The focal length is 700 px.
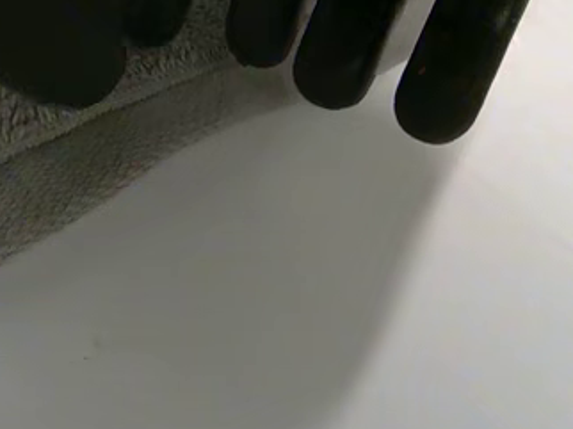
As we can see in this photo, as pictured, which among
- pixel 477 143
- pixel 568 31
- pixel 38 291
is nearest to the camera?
pixel 38 291

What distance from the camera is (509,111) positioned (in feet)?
0.615

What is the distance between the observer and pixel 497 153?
173mm

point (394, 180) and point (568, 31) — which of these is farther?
point (568, 31)

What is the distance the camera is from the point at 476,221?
6.04 inches

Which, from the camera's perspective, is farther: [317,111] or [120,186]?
[317,111]

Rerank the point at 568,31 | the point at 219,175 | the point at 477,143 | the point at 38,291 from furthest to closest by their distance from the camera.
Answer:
1. the point at 568,31
2. the point at 477,143
3. the point at 219,175
4. the point at 38,291

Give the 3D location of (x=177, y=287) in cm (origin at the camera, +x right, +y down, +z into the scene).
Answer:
(-1.7, 1.1, 11.2)

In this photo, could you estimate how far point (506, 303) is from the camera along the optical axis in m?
0.143

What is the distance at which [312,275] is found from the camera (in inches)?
4.94

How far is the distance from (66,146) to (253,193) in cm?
3.5

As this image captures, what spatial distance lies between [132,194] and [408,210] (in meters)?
0.058

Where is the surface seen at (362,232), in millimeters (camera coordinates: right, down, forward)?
(14, 3, 137)

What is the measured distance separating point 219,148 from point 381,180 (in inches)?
1.41

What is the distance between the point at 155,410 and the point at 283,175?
53mm

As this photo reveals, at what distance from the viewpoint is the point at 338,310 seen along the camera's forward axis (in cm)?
12.4

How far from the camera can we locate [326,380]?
0.378ft

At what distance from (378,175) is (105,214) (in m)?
0.060

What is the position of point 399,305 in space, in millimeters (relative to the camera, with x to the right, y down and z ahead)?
(20, 16, 131)

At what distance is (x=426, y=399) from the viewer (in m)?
0.122

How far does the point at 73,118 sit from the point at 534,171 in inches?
4.37

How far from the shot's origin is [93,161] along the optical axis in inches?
4.68

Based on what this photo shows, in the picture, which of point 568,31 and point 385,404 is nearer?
point 385,404
